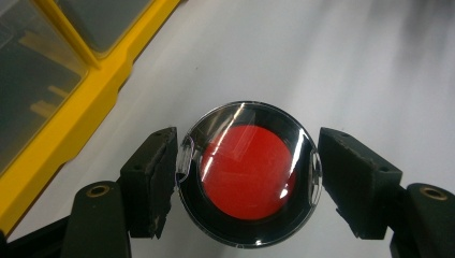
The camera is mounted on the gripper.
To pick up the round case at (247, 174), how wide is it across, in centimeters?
About 5.1 cm.
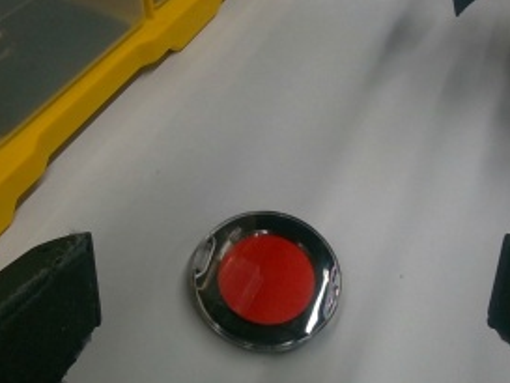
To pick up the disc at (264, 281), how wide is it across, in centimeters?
About 6.3 cm.
